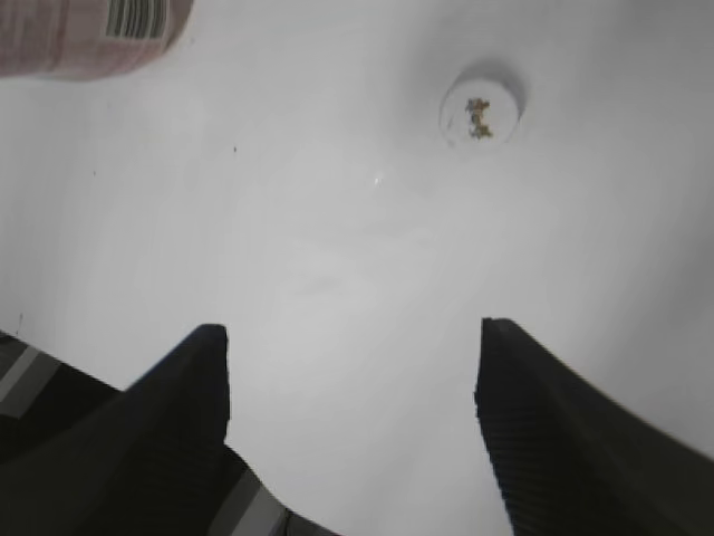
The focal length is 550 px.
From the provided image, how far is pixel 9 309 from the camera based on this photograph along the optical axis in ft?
1.056

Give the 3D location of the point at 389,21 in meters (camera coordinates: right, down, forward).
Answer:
(0.012, -0.087, 0.213)

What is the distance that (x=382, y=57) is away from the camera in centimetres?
21.8

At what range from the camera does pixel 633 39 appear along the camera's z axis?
19.4cm

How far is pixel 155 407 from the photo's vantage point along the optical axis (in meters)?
0.084

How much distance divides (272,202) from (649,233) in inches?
6.28

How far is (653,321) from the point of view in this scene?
8.98 inches

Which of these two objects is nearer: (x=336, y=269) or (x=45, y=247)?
(x=336, y=269)

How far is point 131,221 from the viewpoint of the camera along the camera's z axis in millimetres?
278

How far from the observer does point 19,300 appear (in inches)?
12.49

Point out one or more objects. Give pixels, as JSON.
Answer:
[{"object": "cap", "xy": [480, 112]}]

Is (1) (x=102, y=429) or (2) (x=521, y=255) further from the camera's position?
(2) (x=521, y=255)

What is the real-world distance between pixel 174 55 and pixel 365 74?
0.086 m

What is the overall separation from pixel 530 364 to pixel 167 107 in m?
0.211

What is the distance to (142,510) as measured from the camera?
2.98 inches

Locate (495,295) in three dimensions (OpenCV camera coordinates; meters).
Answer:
(0.060, 0.021, 0.242)

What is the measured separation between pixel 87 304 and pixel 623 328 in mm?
272

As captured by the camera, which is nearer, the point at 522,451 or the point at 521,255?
the point at 522,451
